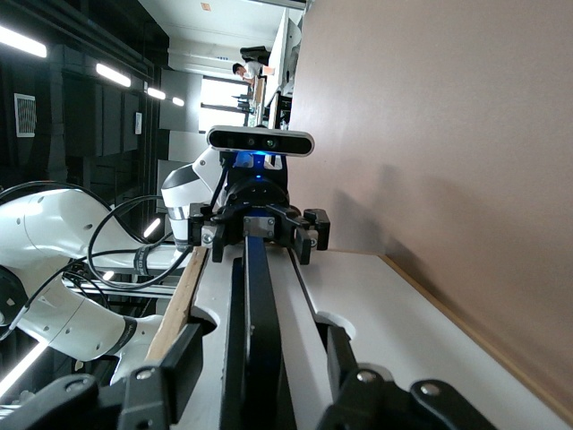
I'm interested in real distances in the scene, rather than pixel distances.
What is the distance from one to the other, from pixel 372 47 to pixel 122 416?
1.758 feet

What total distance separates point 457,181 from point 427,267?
3.21 inches

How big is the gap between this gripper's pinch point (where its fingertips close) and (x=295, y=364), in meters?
0.023

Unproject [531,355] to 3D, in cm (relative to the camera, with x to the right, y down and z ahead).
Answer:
(13.8, 7.9, 19.5)

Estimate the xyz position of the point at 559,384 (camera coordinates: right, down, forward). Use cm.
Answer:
(13.9, 8.7, 17.7)

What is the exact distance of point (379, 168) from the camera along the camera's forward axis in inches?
17.40

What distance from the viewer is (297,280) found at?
286 millimetres

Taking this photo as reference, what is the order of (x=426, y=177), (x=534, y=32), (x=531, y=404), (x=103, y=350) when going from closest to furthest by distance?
(x=531, y=404)
(x=534, y=32)
(x=426, y=177)
(x=103, y=350)

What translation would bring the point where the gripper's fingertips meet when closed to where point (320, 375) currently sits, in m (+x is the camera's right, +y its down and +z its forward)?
(0.026, 0.017, 0.003)

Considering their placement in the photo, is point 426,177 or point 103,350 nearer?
point 426,177

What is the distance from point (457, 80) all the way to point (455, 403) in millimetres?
272

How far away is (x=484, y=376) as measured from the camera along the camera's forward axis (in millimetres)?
186

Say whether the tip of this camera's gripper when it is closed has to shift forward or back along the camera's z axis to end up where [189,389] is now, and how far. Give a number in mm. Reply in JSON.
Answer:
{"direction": "back", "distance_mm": 26}

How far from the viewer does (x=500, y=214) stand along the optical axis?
228 millimetres

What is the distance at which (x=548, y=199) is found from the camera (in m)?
0.194

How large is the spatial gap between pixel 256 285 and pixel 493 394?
0.428 feet

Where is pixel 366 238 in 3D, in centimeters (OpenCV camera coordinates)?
(10.4, 3.0, 46.2)

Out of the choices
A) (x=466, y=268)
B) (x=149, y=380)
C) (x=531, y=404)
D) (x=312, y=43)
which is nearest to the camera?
(x=149, y=380)

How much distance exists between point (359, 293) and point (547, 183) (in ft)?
0.475

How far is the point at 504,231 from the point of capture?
0.734ft

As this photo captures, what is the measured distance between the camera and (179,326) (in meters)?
0.196

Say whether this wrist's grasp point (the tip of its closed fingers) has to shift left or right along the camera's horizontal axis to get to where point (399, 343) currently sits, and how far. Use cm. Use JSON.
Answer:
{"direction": "right", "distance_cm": 7.8}

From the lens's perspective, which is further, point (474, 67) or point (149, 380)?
point (474, 67)

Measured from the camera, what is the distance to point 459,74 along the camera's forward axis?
288mm

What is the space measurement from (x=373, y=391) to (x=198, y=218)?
256 millimetres

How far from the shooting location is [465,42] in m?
0.284

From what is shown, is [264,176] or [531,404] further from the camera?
[264,176]
